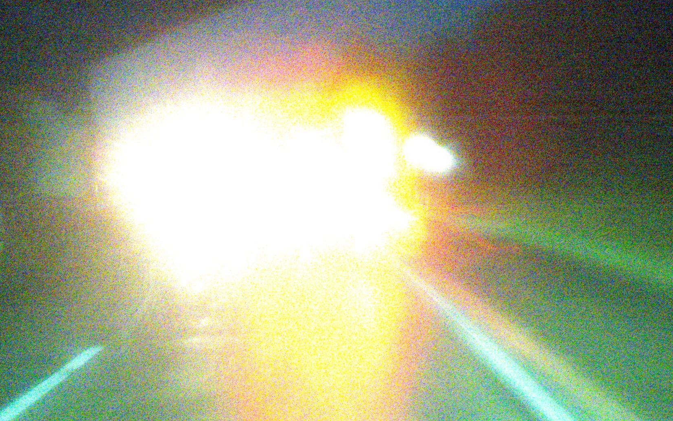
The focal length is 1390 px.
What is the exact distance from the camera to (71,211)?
43.1 meters

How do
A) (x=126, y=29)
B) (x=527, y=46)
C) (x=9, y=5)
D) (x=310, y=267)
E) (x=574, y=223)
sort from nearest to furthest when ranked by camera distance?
(x=310, y=267) → (x=574, y=223) → (x=9, y=5) → (x=126, y=29) → (x=527, y=46)

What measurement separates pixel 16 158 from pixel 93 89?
22894 millimetres

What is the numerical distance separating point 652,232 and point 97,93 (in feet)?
72.8

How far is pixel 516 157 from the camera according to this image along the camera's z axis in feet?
180

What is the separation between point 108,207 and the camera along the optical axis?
142 feet

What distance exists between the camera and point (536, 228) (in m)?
31.8

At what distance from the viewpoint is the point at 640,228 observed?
27845 mm

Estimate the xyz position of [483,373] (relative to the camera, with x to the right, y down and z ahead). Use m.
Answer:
(1.13, 1.25, 10.77)

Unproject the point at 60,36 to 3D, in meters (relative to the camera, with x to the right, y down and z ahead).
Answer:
(-7.40, -4.62, 37.30)

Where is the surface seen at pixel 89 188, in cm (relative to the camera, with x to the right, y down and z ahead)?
(-765, -66, 4317)

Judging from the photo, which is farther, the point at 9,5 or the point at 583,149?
the point at 583,149

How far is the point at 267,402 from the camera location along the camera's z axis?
360 inches

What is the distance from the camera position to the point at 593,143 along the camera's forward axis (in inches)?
1837

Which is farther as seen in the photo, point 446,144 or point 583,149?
point 446,144

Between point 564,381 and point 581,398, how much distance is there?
3.27 ft

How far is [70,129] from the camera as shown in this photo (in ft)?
141

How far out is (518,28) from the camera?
2158 inches

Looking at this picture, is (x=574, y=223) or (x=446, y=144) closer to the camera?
(x=574, y=223)

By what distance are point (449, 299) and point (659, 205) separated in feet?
45.8

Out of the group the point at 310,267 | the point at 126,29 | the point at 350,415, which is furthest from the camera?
the point at 126,29

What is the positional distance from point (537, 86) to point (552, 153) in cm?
282

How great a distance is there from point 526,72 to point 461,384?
43723 mm
